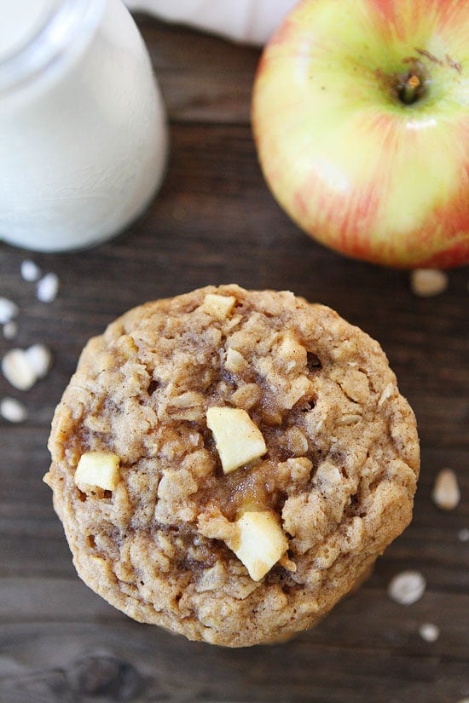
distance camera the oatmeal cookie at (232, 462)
approximately 23.7 cm
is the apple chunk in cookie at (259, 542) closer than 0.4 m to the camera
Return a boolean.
true
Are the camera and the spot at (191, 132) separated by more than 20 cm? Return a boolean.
true
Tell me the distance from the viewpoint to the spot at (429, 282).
approximately 30.2 cm
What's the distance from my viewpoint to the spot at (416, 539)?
approximately 29.6 cm
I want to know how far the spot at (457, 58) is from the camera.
approximately 25.5 cm
